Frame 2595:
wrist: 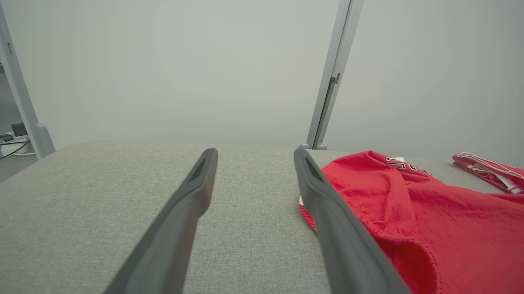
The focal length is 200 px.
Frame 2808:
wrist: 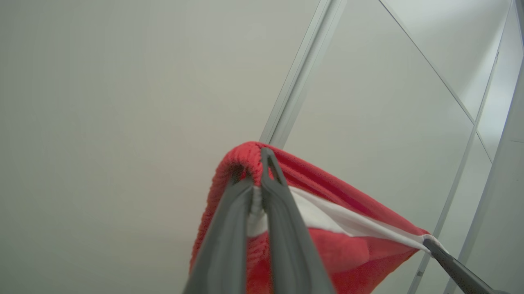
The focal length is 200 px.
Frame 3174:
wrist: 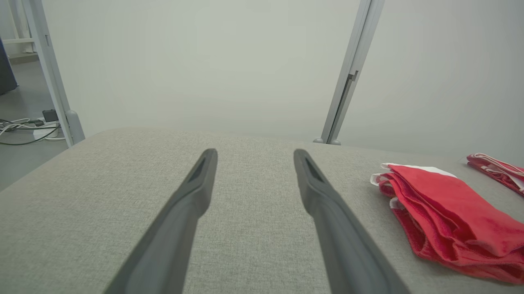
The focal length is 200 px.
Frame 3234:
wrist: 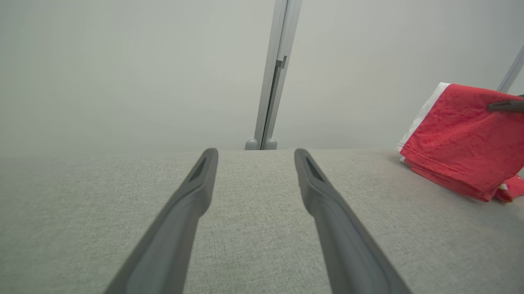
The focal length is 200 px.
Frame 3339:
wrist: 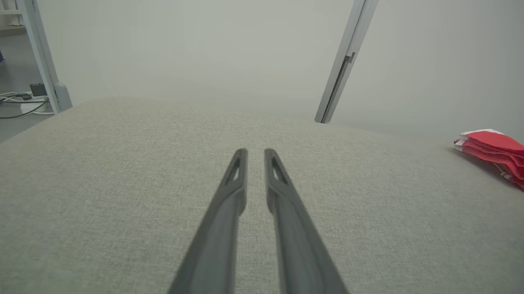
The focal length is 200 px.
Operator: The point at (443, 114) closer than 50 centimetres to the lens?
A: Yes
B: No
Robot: B
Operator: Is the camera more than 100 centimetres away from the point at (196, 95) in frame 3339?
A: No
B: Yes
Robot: A
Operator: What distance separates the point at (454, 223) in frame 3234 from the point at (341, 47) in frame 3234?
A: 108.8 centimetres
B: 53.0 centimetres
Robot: B
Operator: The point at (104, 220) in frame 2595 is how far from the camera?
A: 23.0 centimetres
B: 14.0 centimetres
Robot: A
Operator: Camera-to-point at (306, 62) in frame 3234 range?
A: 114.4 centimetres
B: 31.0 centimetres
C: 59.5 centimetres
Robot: C
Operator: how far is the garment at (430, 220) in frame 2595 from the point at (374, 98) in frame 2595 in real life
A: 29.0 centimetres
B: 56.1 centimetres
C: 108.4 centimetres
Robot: B
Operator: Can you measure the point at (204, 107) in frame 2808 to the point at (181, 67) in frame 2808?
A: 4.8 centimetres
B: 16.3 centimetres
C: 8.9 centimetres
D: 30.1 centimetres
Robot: C
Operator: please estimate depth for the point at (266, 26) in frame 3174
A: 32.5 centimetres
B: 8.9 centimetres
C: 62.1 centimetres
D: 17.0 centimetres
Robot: C
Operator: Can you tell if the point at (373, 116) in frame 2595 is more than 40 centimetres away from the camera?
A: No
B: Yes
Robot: B
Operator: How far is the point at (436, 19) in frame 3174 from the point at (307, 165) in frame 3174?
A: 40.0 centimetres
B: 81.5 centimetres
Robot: B
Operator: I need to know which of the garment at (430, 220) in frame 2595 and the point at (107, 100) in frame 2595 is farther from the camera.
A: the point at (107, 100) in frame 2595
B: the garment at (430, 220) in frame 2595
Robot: A
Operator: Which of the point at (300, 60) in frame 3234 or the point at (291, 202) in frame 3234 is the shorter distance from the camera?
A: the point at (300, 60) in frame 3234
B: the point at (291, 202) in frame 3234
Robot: B
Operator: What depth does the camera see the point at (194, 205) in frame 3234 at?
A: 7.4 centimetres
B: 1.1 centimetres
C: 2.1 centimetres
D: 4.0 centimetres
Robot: A
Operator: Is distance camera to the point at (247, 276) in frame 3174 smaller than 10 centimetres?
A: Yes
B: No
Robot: B
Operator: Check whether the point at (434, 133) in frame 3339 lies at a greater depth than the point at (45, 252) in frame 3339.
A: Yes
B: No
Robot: A
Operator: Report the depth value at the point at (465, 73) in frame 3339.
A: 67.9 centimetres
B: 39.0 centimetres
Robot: A
